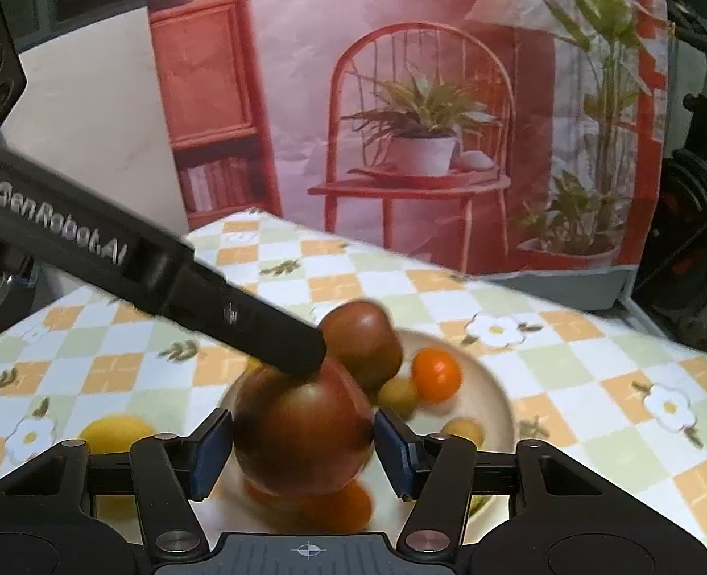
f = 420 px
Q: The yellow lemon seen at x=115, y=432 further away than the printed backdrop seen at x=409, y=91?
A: no
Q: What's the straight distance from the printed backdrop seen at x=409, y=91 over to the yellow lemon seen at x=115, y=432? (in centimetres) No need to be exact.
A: 81
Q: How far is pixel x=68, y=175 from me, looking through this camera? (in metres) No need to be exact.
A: 1.03
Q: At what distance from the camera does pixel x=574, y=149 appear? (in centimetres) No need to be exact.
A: 89
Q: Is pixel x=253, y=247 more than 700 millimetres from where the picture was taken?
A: no
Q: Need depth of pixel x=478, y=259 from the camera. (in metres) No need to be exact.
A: 1.01
